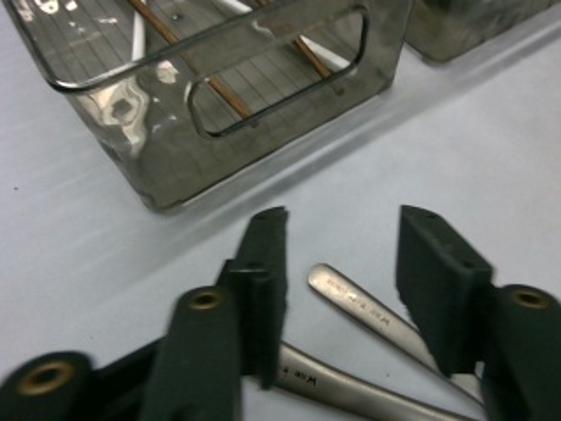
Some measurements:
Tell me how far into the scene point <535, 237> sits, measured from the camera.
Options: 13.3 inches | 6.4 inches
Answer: 6.4 inches
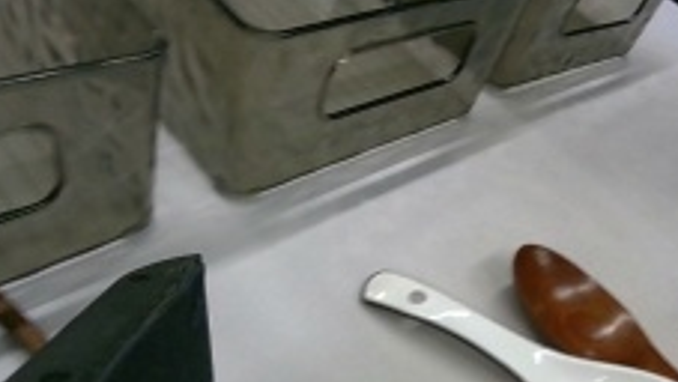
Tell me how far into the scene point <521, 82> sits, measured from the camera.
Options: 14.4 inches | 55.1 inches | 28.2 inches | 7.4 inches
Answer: 14.4 inches
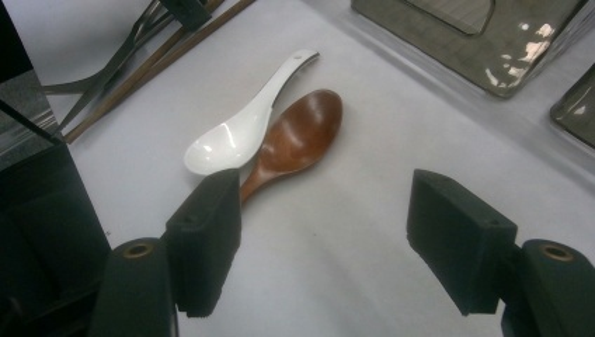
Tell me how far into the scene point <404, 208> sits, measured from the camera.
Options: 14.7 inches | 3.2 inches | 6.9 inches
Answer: 6.9 inches
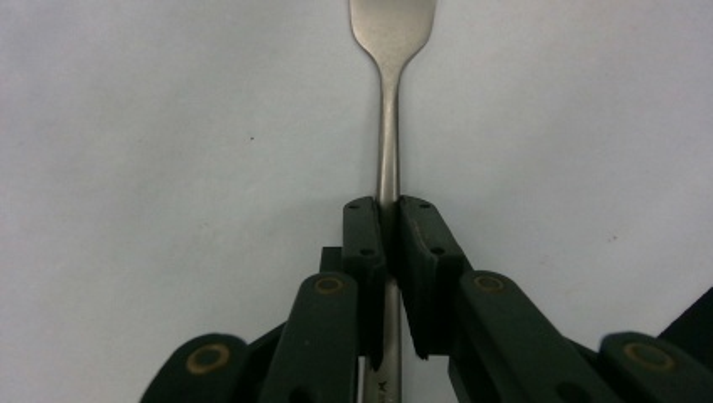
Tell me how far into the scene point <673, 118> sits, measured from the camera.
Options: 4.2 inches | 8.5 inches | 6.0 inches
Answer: 4.2 inches
